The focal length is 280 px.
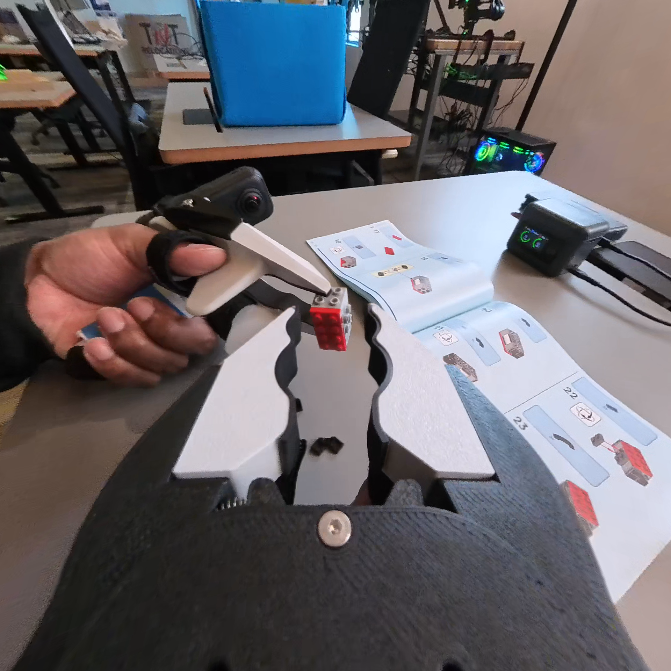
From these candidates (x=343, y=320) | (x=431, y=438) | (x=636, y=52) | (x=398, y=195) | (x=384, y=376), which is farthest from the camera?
(x=636, y=52)

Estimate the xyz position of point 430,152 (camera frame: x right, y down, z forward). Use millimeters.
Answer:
(974, -1889, 2902)

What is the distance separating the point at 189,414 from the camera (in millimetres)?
76

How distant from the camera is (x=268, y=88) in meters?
0.84

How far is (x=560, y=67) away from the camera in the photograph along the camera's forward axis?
2.15 meters

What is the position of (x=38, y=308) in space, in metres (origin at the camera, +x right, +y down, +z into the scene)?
(-0.176, -0.016, 0.167)

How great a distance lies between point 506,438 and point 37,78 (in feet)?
9.98

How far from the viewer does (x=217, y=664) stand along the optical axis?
3.7cm

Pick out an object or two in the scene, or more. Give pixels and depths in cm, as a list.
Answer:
- brick assembly (332,317): 14.2 cm
- small lit screen (532,238): 33.0 cm
- open instruction booklet (508,345): 23.8 cm
- grey table (417,207): 44.0 cm

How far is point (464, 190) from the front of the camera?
49.5cm

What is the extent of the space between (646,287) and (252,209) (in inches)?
17.35

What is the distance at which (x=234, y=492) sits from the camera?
0.211 feet

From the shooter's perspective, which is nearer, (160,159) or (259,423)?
(259,423)

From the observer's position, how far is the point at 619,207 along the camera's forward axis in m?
2.03

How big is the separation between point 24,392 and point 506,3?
389.8cm

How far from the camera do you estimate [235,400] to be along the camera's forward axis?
0.263ft

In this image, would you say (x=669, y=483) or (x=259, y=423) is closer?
(x=259, y=423)

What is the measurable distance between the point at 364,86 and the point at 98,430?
5.151 ft
